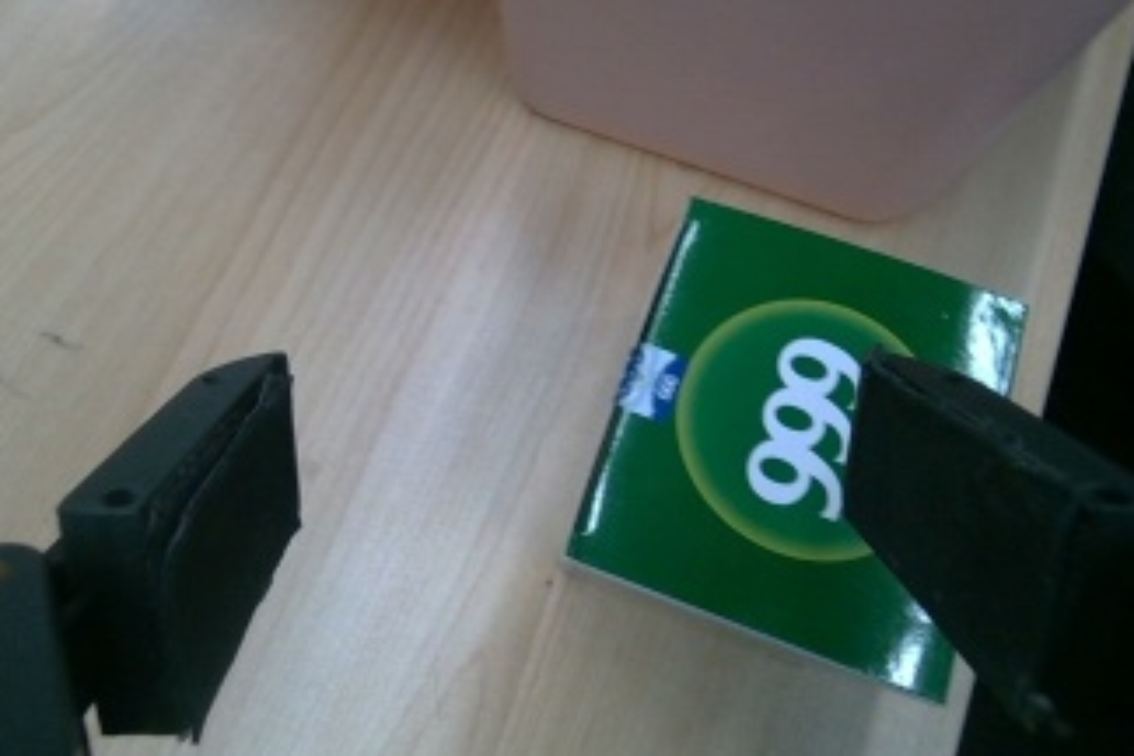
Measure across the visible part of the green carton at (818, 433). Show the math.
Actual span ≈ 8.5 cm
Opposite edges: (753, 627), (879, 256)
Span in the image = sqrt((879 - 753)^2 + (627 - 256)^2) = 392 px
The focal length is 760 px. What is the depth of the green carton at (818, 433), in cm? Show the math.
Distance = focal length * actual span / span in the image = 760 * 8.5 / 392 = 16.5 cm
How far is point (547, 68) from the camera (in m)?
0.242
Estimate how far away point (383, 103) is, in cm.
27.8
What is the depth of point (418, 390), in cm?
24.5
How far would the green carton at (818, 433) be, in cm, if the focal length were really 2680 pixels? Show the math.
Distance = focal length * actual span / span in the image = 2680 * 8.5 / 392 = 58.1 cm
